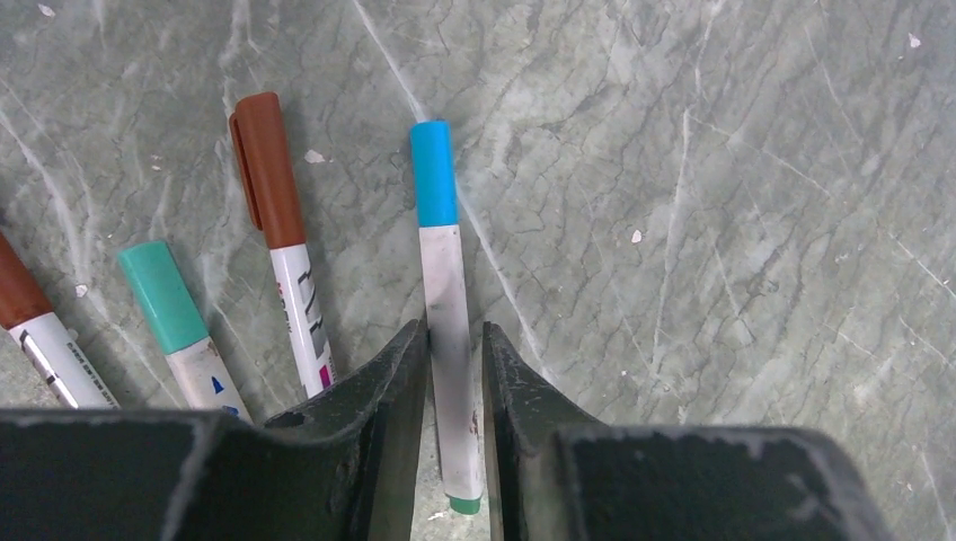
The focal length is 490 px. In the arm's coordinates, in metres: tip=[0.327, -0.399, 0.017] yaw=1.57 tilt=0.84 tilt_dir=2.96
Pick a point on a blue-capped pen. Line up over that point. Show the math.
Blue-capped pen: at (449, 338)
Going straight down, the gripper lands at: (456, 330)
Offset right in the image ≈ -0.003 m
Offset up in the image ≈ -0.003 m
Image right, in the arm's axes = (cos(yaw), sin(yaw)) = (cos(1.57), sin(1.57)) = (0.001, 1.000)
Image up, in the arm's axes = (-sin(yaw), cos(yaw)) = (-1.000, 0.001)
Move = offset right · image right + offset up · image up = -0.003 · (0.001, 1.000) + (-0.003) · (-1.000, 0.001) = (0.003, -0.003) m
Target = tip + move = (0.327, -0.399) + (0.003, -0.003) = (0.330, -0.402) m
Length of the move = √(0.003² + (-0.003)²) = 0.004 m
Lined up to begin with (within 0.02 m)? 0.004 < 0.02, so yes
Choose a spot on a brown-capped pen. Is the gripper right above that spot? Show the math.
Brown-capped pen: at (276, 214)
Going straight down, the gripper lands at: (456, 330)
Offset right in the image ≈ -0.052 m
Offset up in the image ≈ 0.034 m
Image right, in the arm's axes = (cos(yaw), sin(yaw)) = (cos(1.57), sin(1.57)) = (0.001, 1.000)
Image up, in the arm's axes = (-sin(yaw), cos(yaw)) = (-1.000, 0.001)
Move = offset right · image right + offset up · image up = -0.052 · (0.001, 1.000) + 0.034 · (-1.000, 0.001) = (-0.034, -0.052) m
Target = tip + move = (0.327, -0.399) + (-0.034, -0.052) = (0.293, -0.451) m
Length of the move = √((-0.034)² + (-0.052)²) = 0.062 m
Lined up (within 0.02 m)? 0.062 ≥ 0.02, so no
